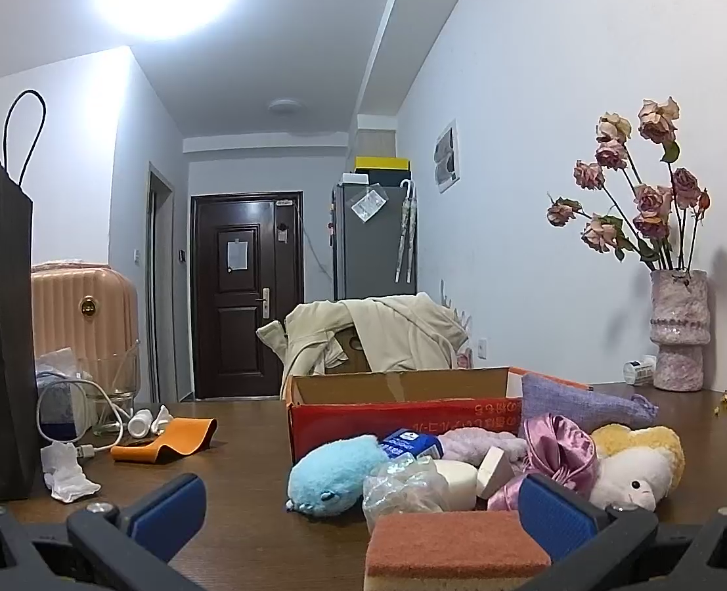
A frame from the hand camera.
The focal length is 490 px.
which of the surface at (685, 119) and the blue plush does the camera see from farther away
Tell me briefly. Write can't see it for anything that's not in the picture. Probably the surface at (685, 119).
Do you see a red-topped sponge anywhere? yep
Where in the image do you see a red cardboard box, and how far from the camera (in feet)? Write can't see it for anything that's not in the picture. (399, 409), 1.5 ft
